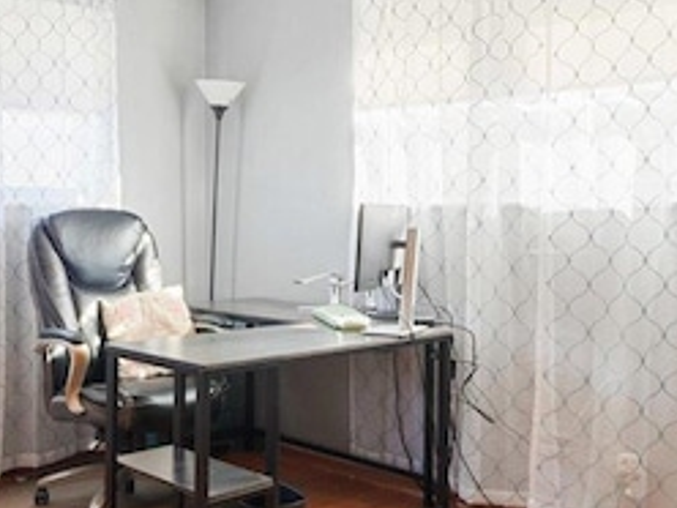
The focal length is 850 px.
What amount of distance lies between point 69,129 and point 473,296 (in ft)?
6.38

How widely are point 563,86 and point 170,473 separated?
189cm

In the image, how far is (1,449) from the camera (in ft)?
11.6

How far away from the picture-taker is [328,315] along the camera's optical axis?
3.06 metres

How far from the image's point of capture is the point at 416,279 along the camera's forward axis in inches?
126

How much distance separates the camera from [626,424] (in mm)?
2989

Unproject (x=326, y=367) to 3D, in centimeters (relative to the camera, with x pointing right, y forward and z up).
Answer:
(-7, 388, -51)

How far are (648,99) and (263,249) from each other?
1.96 m

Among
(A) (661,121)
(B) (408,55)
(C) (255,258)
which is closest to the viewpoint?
(A) (661,121)

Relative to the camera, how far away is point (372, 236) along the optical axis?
3626 mm

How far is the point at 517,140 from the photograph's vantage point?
10.5ft

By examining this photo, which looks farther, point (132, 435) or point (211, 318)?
point (211, 318)

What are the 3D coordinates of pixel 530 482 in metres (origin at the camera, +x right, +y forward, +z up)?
(0.68, 3.16, -0.81)

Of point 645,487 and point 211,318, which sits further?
point 211,318

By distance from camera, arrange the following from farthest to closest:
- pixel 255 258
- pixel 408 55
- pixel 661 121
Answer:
pixel 255 258
pixel 408 55
pixel 661 121

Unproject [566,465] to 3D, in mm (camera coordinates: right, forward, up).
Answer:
(790, 3114, -741)

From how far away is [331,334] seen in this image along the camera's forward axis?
2.89 meters

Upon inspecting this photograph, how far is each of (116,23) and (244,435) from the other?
2.08 meters

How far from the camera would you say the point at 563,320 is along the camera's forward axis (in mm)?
3103

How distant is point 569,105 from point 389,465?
1.63 m

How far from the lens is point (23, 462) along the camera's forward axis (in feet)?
11.9

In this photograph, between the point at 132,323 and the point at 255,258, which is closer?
the point at 132,323

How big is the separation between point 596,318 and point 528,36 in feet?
3.42
